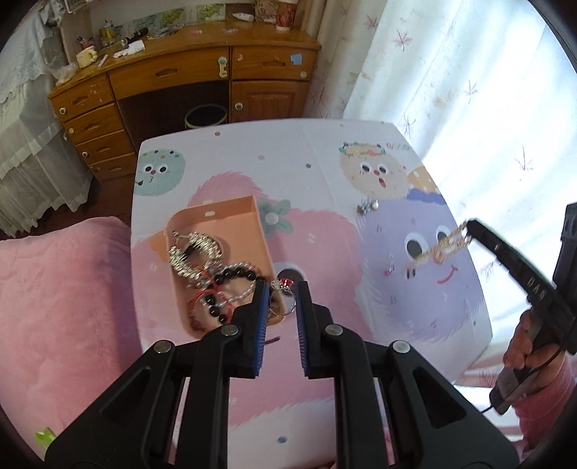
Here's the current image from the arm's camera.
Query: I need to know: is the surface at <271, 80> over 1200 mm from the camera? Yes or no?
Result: no
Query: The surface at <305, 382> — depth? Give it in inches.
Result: approximately 9.8 in
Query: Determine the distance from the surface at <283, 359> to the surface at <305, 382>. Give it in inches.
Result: approximately 1.9 in
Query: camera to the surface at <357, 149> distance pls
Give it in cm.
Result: approximately 46.3 cm
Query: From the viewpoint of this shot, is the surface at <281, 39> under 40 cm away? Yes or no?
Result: no
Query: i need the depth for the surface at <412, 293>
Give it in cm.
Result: approximately 32.8 cm
